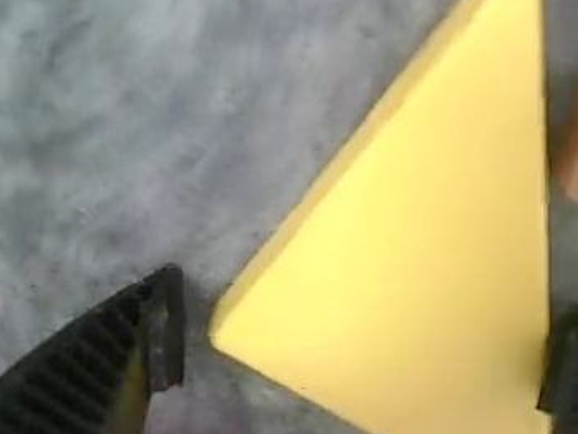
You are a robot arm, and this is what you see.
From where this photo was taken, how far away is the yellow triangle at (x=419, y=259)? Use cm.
10.6 cm
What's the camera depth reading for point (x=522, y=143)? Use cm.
10.0 cm
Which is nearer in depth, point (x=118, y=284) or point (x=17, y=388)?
point (x=17, y=388)
